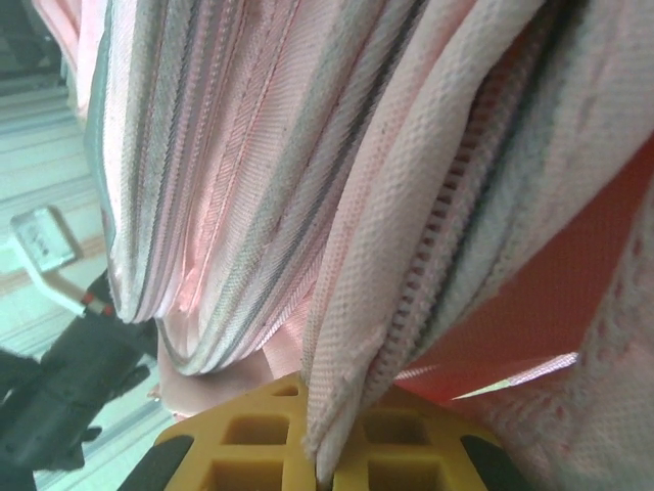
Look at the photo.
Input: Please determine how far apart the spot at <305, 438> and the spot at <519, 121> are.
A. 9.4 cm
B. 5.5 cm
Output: B. 5.5 cm
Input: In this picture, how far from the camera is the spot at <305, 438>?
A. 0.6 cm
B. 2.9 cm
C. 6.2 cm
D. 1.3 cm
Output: C. 6.2 cm
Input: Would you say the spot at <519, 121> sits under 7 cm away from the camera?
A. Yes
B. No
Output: A. Yes
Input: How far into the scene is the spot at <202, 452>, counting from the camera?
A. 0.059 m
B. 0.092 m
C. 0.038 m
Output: A. 0.059 m
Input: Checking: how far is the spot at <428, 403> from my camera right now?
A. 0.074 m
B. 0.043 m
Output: A. 0.074 m
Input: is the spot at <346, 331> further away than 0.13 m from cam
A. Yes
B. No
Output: B. No
